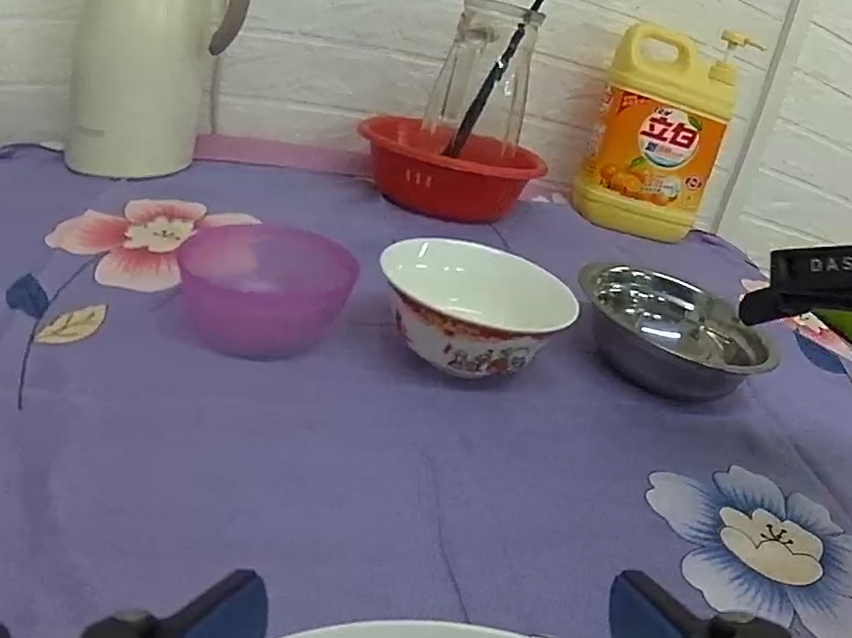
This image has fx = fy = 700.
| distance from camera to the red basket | 585 millimetres |
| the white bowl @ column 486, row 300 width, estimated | 84 millimetres |
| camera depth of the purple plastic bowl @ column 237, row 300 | 316 millimetres |
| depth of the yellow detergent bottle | 657 millimetres |
